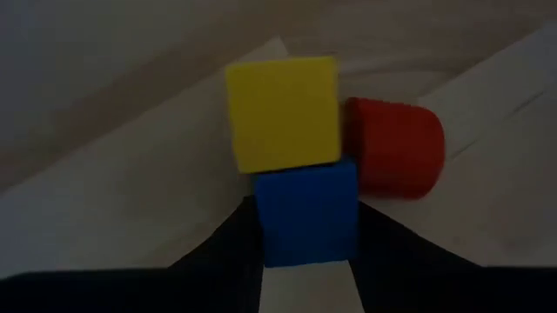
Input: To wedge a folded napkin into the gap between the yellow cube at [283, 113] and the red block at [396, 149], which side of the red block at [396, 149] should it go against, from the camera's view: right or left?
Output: left
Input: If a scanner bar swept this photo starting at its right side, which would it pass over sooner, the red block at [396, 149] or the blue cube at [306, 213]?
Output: the red block
